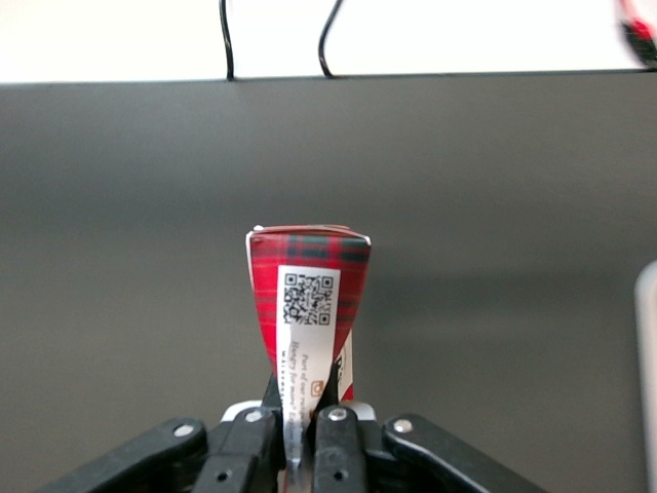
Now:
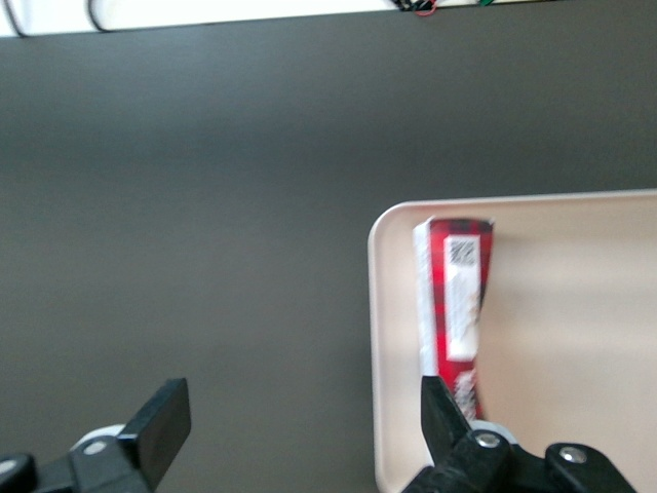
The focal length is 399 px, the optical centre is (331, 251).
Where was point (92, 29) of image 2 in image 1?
[319, 73]
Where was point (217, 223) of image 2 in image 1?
[474, 280]
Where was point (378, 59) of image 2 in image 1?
[627, 116]
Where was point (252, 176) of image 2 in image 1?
[508, 231]
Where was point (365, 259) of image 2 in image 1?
[627, 312]
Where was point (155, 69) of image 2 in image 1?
[397, 118]
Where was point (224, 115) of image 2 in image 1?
[475, 169]
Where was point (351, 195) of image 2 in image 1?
[609, 250]
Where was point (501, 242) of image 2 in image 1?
out of view
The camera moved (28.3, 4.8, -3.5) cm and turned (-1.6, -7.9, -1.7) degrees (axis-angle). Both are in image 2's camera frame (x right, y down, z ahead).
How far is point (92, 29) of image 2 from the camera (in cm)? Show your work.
Match in image 1: (319, 73)
Lens distortion: small
With the camera's turn undone = (319, 73) rotated by (1.6, 7.9, 1.7) degrees = (380, 59)
Disparity in x = 380 − 92 = 288 px
Pixels from centre = 380 − 331 = 49 px
Depth = (focal length × move right − pixels from centre × move ahead) / disparity = (399 × 28.3 − 49 × (-3.5)) / 288 = (11291.7 − (-171.5)) / 288 = 11463.2 / 288 = 39.8 cm
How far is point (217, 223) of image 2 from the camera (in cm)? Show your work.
Match in image 1: (474, 280)
Lens distortion: small
With the camera's turn undone = (474, 280) rotated by (1.6, 7.9, 1.7) degrees = (539, 276)
Disparity in x = 539 − 217 = 322 px
Pixels from centre = 539 − 331 = 208 px
Depth = (focal length × move right − pixels from centre × move ahead) / disparity = (399 × 28.3 − 208 × (-3.5)) / 322 = (11291.7 − (-728)) / 322 = 12019.7 / 322 = 37.3 cm
